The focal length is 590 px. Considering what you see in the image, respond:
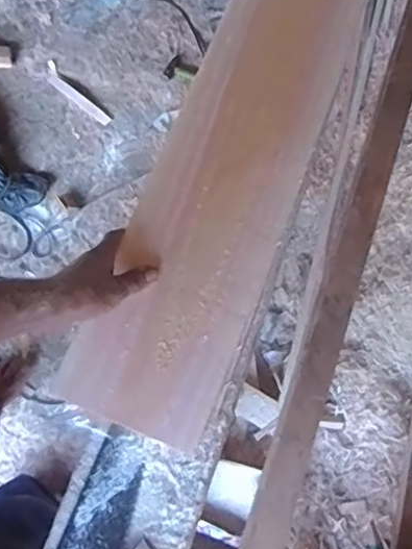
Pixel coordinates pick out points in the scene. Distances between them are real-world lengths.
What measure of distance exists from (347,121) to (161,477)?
3.499ft

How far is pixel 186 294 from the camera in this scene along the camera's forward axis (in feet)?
2.165

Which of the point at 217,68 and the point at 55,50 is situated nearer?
the point at 217,68

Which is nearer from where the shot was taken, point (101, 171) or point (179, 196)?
point (179, 196)

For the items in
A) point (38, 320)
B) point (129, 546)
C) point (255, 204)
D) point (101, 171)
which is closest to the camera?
point (38, 320)

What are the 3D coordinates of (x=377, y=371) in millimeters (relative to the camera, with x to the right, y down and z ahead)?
(346, 195, 1200)

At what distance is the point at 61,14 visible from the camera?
1.577 meters

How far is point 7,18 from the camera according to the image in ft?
5.172

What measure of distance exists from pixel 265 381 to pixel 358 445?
232 millimetres

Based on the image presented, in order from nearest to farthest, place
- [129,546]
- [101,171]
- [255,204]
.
[129,546], [255,204], [101,171]

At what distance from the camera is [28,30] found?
5.137 ft

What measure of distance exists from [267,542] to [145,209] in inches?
16.39

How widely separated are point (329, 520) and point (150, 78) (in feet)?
3.711

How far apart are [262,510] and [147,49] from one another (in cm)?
124.2

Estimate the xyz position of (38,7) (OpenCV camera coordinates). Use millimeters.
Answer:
(-458, -729, 1582)

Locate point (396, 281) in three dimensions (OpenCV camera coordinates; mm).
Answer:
(392, 14, 1210)

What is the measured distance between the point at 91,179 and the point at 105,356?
903mm

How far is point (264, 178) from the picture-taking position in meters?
0.690

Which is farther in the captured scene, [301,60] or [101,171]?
[101,171]

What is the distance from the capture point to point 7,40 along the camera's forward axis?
1564 mm

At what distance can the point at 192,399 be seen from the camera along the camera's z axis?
62.7cm

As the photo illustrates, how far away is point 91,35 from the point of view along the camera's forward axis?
5.129 feet

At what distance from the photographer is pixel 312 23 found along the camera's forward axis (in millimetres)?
754
